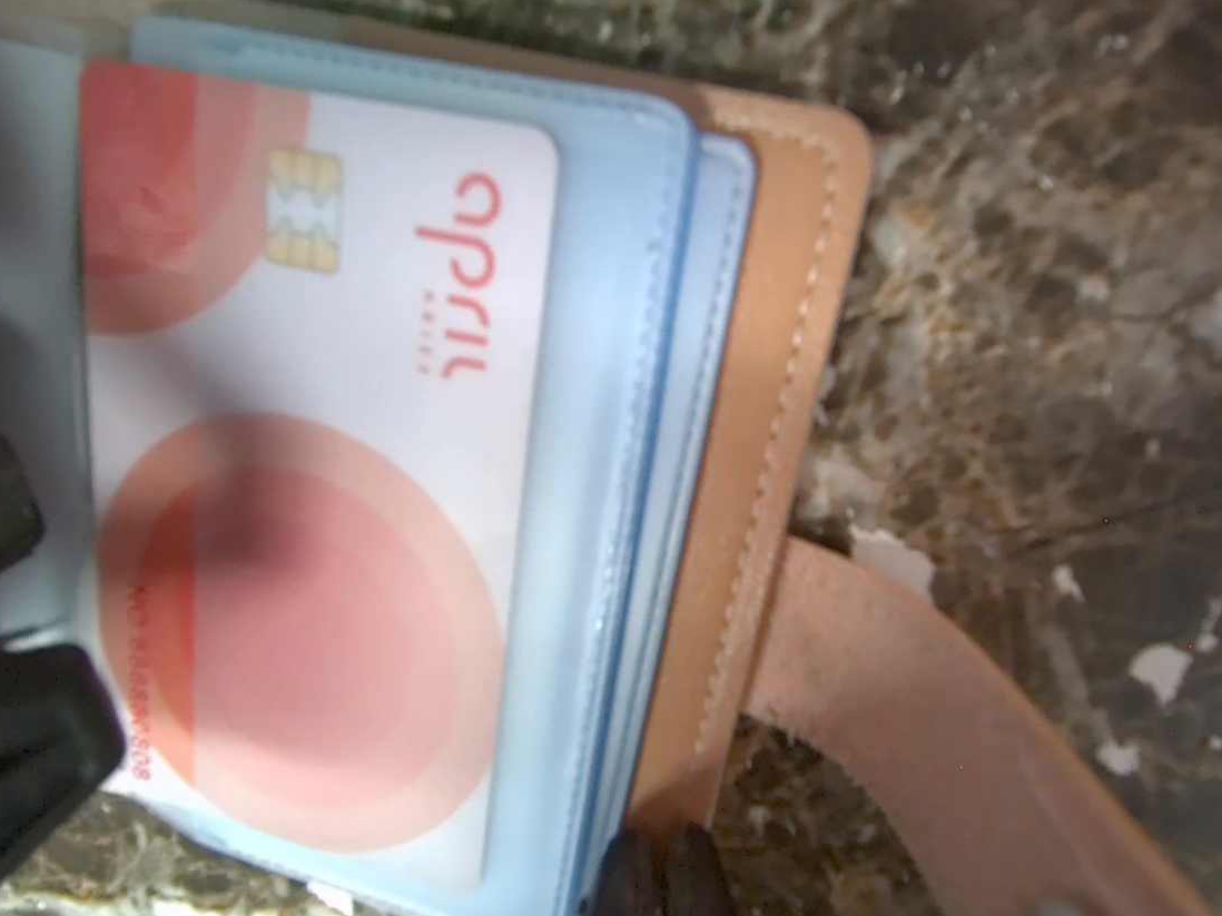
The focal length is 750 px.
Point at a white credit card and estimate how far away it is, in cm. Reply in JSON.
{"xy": [316, 237], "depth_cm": 7.4}
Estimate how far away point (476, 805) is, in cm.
8.6
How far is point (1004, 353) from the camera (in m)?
0.077
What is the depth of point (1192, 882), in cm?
8.4
